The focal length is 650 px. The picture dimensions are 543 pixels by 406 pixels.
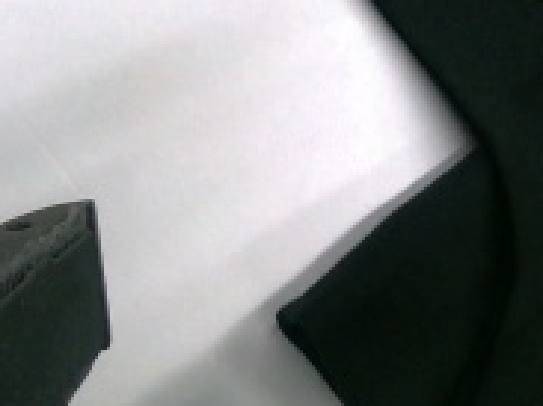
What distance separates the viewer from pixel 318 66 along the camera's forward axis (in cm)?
18.3

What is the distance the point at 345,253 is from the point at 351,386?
1.33 inches

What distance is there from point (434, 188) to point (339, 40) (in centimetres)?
5.4

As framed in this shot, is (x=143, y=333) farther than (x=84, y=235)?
Yes

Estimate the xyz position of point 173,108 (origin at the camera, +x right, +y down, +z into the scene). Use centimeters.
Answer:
(-2.4, -2.4, 16.9)

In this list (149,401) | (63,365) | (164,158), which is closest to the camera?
(63,365)

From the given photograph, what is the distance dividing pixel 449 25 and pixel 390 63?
2.6 cm

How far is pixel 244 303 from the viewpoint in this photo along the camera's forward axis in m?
0.152

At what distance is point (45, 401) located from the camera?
8.1 centimetres

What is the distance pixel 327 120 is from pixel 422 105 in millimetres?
31

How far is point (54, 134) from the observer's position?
15.9 centimetres

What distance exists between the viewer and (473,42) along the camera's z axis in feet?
0.644

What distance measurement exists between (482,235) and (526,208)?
1.8cm

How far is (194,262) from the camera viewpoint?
15.4cm

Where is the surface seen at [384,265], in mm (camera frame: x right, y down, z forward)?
(28, 15, 158)

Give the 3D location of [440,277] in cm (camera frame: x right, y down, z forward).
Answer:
(4.3, 1.9, 16.1)

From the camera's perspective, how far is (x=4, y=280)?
2.82 inches

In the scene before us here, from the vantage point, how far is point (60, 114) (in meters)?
0.162

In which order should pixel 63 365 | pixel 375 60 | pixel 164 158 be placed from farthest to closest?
pixel 375 60, pixel 164 158, pixel 63 365

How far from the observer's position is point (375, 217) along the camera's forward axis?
168 mm

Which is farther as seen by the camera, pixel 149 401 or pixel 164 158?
pixel 164 158

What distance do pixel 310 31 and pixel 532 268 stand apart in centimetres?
9.3

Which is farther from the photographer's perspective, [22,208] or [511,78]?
[511,78]
